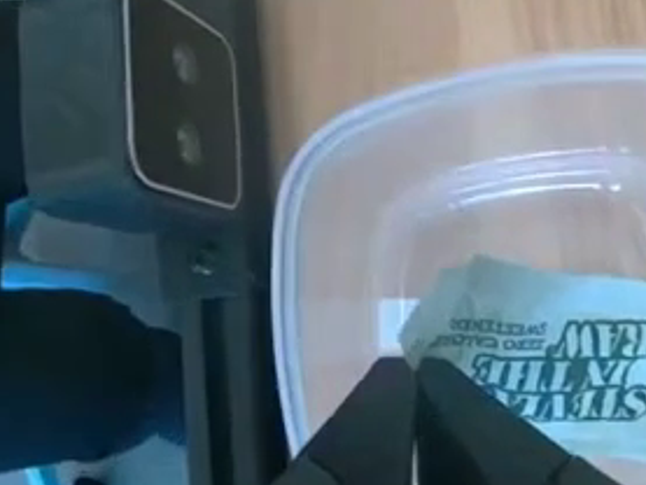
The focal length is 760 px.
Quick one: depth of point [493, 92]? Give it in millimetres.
about 164 millimetres

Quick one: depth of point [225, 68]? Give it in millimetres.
about 169 millimetres

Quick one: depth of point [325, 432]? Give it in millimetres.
about 78 millimetres

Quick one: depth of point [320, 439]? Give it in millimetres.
about 76 millimetres

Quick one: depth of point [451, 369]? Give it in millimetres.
about 96 millimetres

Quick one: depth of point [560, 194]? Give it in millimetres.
about 163 millimetres

